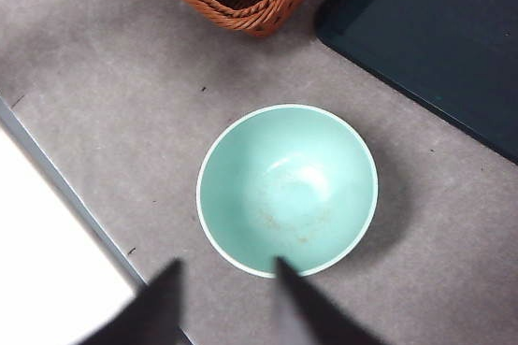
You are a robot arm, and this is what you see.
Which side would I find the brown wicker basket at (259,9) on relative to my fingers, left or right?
right
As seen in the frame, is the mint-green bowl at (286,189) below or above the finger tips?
above
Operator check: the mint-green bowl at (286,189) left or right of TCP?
right
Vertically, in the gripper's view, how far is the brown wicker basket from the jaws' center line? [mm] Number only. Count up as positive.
69
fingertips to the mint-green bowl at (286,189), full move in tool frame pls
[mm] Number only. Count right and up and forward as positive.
47, -62, 198
